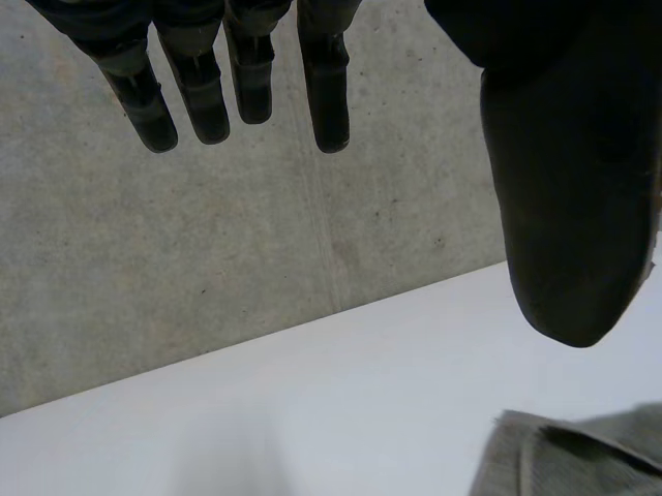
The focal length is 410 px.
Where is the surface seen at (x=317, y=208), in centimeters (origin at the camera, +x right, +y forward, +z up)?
(-2.5, 66.8, 7.1)

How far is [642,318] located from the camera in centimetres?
50.9

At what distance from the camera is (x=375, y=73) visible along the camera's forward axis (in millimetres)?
656

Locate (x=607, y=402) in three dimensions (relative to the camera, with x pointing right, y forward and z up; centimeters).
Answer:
(26.1, 38.0, -14.3)

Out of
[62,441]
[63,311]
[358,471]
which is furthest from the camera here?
[63,311]

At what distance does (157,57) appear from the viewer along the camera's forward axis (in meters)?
0.556

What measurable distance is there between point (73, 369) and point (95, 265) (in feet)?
0.532

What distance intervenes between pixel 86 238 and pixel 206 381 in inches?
10.44

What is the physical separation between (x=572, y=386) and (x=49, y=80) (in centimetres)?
72.1

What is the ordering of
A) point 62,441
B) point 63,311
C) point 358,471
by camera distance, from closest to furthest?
point 358,471 < point 62,441 < point 63,311

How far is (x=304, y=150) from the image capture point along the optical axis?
64.4 cm

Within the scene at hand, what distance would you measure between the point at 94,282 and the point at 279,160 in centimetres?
32.7

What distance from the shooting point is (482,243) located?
0.782 m

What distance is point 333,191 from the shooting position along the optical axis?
0.672 metres

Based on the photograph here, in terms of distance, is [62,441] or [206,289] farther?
[206,289]

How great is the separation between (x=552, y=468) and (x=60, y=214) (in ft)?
2.097

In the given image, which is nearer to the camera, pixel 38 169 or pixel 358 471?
pixel 358 471

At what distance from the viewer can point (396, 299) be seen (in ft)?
2.376

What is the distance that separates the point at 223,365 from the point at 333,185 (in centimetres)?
32.9

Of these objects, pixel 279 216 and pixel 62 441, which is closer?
pixel 62 441

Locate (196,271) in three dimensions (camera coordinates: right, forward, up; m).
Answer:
(-0.210, 0.626, -0.031)

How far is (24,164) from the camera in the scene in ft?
1.748

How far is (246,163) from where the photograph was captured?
2.034 feet
